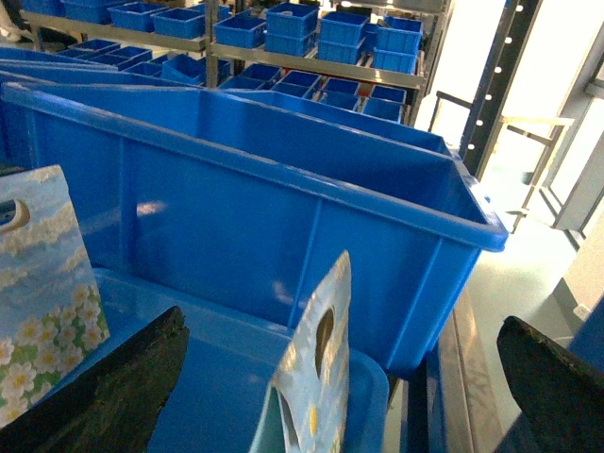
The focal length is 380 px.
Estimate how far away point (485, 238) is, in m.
0.28
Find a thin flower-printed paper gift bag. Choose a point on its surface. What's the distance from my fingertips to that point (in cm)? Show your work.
Where the fingertips would meet: at (343, 319), depth ~ 10.1 cm
Thin flower-printed paper gift bag: at (53, 323), depth ~ 27.5 cm
Ahead = object depth - fingertip depth = 27.5 - 10.1 = 17.4 cm
Right of the fingertips ~ -19.8 cm
Down from the fingertips ~ 4.3 cm
Straight-line distance = sqrt(ahead**2 + right**2 + down**2) = sqrt(17.4**2 + (-19.8)**2 + 4.3**2) = 26.7 cm
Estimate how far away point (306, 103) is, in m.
0.92
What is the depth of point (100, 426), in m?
0.07
